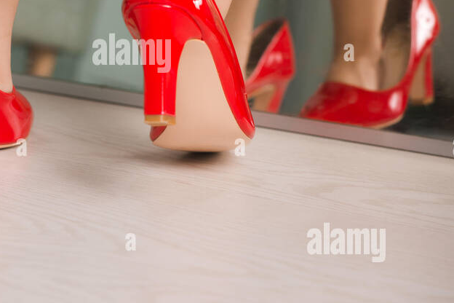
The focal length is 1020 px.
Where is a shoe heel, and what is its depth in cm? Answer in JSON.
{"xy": [163, 49], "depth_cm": 74.9}
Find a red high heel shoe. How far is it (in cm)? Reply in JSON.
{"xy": [182, 48], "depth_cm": 76.7}
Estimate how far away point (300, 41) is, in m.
1.12
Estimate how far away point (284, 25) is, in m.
1.14
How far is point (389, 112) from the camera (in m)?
1.07
